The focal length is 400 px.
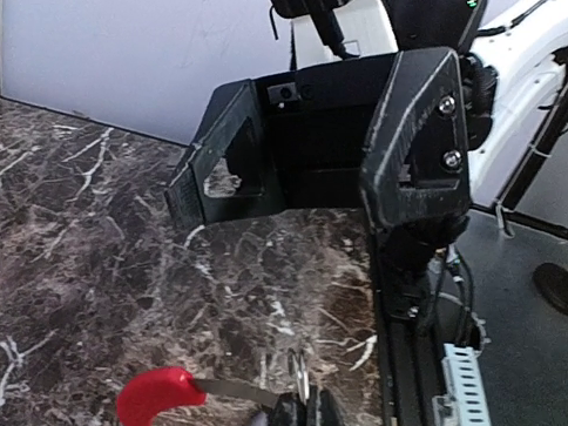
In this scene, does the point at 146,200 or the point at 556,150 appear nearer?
the point at 146,200

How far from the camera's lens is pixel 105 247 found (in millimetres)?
407

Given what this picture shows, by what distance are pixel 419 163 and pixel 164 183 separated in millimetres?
426

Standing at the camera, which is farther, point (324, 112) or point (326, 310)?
point (326, 310)

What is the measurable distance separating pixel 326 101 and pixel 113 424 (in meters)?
0.285

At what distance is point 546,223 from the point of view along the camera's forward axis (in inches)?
29.36

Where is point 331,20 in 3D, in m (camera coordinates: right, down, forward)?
(0.020, -0.082, 0.157)

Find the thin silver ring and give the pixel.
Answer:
(303, 380)

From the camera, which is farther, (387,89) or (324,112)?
(324,112)

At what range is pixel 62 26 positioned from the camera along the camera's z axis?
563mm

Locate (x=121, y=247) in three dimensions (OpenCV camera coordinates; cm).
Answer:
(-17.7, 3.8, 41.5)

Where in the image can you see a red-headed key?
(161, 398)

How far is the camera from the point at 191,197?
5.40 inches

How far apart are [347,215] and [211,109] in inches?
16.89

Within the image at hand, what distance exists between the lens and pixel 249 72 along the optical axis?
0.593 m

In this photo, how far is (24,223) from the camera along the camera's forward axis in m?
0.392

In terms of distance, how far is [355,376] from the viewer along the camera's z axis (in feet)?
1.208

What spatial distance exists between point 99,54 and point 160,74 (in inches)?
4.63

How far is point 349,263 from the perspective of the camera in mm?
495
